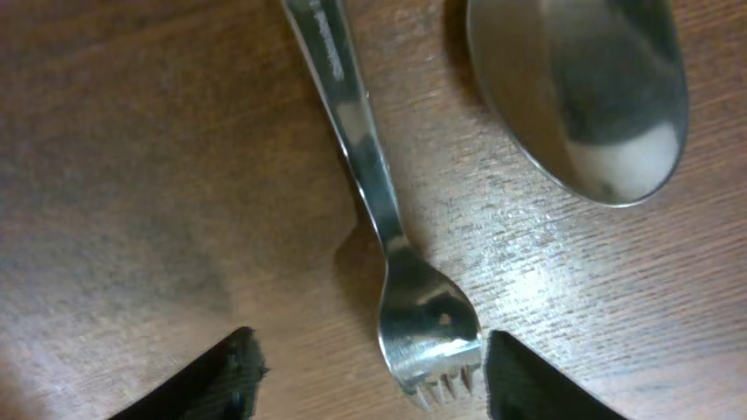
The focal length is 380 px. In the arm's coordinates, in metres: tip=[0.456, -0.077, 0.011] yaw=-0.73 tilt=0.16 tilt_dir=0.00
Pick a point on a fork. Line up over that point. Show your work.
Fork: pixel (428, 324)
Going straight down, the gripper lands at: (362, 310)
Error right in the image ≈ 0.016 m
Error up in the image ≈ 0.003 m
Image right, in the arm's axes = (cos(yaw), sin(yaw)) = (cos(-0.73), sin(-0.73)) = (0.745, -0.667)
Image up, in the arm's axes = (-sin(yaw), cos(yaw)) = (0.667, 0.745)
Move = error right × image right + error up × image up = 0.016 × (0.745, -0.667) + 0.003 × (0.667, 0.745) = (0.014, -0.008) m
Goal = tip + move = (0.456, -0.077) + (0.014, -0.008) = (0.470, -0.085) m
Distance to move = √(0.014² + (-0.008)²) = 0.016 m
Already lined up (within 0.02 m)? 0.016 < 0.02, so yes
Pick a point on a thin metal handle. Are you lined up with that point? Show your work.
Thin metal handle: pixel (318, 18)
Going straight down, the gripper lands at: (362, 310)
Error right in the image ≈ -0.010 m
Error up in the image ≈ 0.076 m
Image right, in the arm's axes = (cos(yaw), sin(yaw)) = (cos(-0.73), sin(-0.73)) = (0.745, -0.667)
Image up, in the arm's axes = (-sin(yaw), cos(yaw)) = (0.667, 0.745)
Move = error right × image right + error up × image up = -0.010 × (0.745, -0.667) + 0.076 × (0.667, 0.745) = (0.043, 0.063) m
Goal = tip + move = (0.456, -0.077) + (0.043, 0.063) = (0.499, -0.014) m
Distance to move = √(0.043² + 0.063²) = 0.076 m
Lined up (within 0.02 m)? 0.076 ≥ 0.02, so no
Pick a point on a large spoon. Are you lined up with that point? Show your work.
Large spoon: pixel (577, 58)
Going straight down, the gripper lands at: (362, 310)
Error right in the image ≈ 0.041 m
Error up in the image ≈ 0.067 m
Image right, in the arm's axes = (cos(yaw), sin(yaw)) = (cos(-0.73), sin(-0.73)) = (0.745, -0.667)
Image up, in the arm's axes = (-sin(yaw), cos(yaw)) = (0.667, 0.745)
Move = error right × image right + error up × image up = 0.041 × (0.745, -0.667) + 0.067 × (0.667, 0.745) = (0.075, 0.023) m
Goal = tip + move = (0.456, -0.077) + (0.075, 0.023) = (0.531, -0.054) m
Distance to move = √(0.075² + 0.023²) = 0.078 m
Lined up (within 0.02 m)? 0.078 ≥ 0.02, so no
